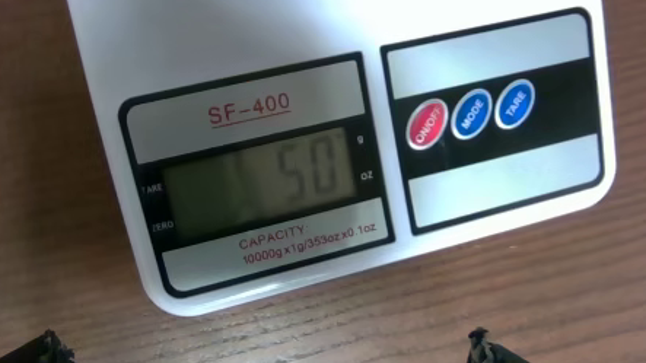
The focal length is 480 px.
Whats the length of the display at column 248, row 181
5.2 cm

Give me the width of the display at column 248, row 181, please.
2.0 cm

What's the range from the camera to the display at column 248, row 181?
13.1 cm

